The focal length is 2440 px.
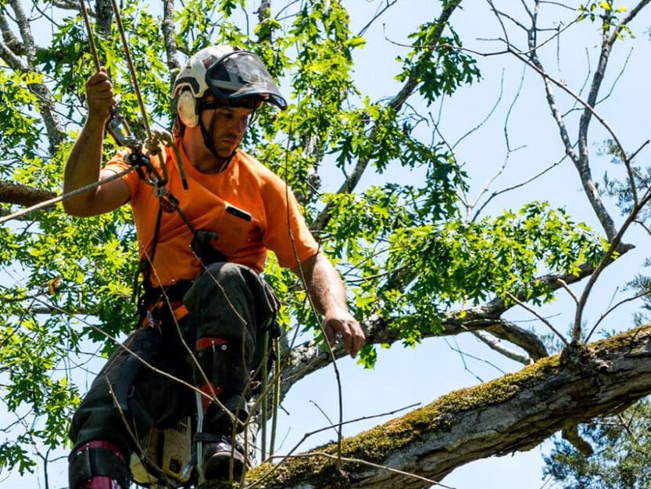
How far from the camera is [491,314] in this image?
23.6 meters

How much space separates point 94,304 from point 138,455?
12.5 metres

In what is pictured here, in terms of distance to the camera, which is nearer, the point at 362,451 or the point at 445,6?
the point at 362,451

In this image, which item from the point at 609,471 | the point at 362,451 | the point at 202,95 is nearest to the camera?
the point at 362,451

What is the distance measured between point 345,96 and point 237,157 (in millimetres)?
14401

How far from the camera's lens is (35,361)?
21262 millimetres

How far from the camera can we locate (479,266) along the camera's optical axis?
20.7 meters

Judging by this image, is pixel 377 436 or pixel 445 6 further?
pixel 445 6

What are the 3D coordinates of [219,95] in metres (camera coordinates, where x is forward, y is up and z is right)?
(9.32, 0.57, -0.40)

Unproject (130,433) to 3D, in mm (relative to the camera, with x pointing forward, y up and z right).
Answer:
(7895, -613, -630)

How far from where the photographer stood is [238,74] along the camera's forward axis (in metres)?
9.40

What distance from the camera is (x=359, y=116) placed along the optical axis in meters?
23.7

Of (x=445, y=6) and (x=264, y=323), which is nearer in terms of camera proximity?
(x=264, y=323)

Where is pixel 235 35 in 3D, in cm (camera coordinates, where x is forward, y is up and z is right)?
(2347, 201, -87)

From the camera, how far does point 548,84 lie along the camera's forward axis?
27249 mm

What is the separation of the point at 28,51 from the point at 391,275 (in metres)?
7.92

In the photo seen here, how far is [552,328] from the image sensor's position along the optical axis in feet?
25.2

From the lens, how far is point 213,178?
30.9ft

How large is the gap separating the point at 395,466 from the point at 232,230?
5.91 feet

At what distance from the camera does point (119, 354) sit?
8.87m

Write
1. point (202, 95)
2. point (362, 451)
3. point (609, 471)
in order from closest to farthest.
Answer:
point (362, 451) < point (202, 95) < point (609, 471)

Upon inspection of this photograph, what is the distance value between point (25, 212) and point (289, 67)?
18.2 metres

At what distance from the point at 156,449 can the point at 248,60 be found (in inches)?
63.3
